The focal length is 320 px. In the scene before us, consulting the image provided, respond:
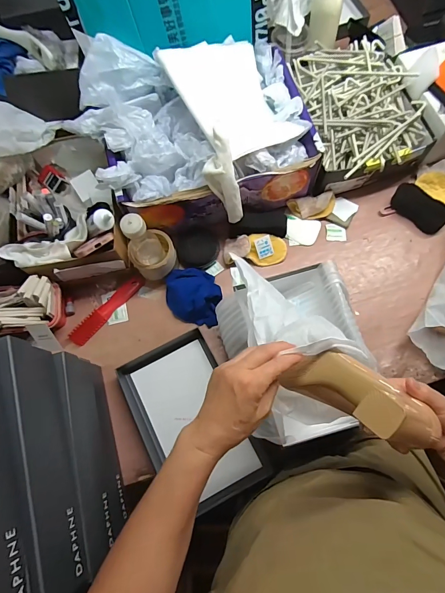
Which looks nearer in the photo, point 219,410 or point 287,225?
point 219,410

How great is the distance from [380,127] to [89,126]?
0.59 meters

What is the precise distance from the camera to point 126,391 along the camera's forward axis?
616mm

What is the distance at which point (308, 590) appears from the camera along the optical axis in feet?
0.72

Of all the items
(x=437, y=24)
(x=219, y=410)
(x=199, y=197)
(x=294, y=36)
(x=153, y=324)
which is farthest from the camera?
(x=437, y=24)

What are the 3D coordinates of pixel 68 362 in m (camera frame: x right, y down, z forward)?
(-0.232, 0.102, 0.491)

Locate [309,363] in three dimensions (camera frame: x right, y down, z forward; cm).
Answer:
(10.3, 8.1, 37.0)

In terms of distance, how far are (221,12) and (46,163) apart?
0.48 m

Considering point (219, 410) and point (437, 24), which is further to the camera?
point (437, 24)

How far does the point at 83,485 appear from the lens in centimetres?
42.5

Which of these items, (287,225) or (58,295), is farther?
(287,225)

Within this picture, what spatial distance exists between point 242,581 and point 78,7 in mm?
846

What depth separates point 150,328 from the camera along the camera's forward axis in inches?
27.04

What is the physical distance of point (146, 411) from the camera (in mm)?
623

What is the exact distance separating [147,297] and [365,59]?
2.329 ft

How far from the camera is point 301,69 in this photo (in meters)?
0.77

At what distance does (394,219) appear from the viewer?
735 mm

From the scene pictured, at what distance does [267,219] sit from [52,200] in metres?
0.42

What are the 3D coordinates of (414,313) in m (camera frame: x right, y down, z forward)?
(0.399, 0.038, 0.644)

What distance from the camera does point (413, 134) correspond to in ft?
2.30

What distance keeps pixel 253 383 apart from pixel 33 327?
0.53 meters

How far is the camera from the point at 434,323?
55.9 cm

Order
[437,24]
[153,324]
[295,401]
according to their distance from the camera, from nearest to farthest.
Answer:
1. [295,401]
2. [153,324]
3. [437,24]
